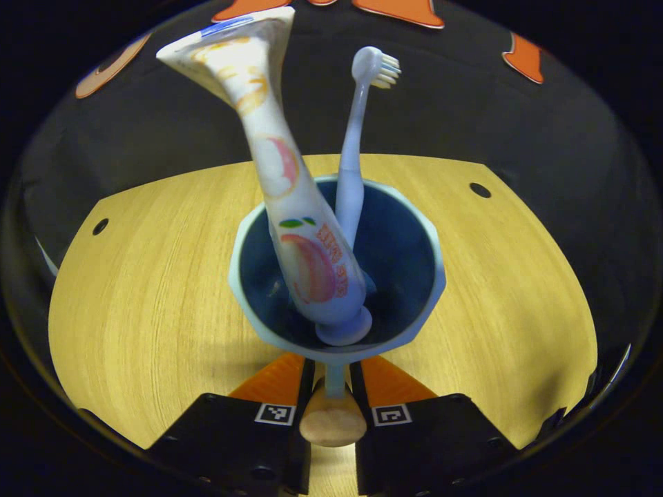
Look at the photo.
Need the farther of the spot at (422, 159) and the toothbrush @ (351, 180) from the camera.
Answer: the spot at (422, 159)
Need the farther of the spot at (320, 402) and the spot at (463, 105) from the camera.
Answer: the spot at (463, 105)
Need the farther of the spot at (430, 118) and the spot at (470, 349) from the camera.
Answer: the spot at (430, 118)
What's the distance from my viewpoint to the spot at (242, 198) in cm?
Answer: about 33.6cm
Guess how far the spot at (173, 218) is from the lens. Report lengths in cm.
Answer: about 31.8cm
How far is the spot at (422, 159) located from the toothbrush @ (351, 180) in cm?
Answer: about 42.4cm
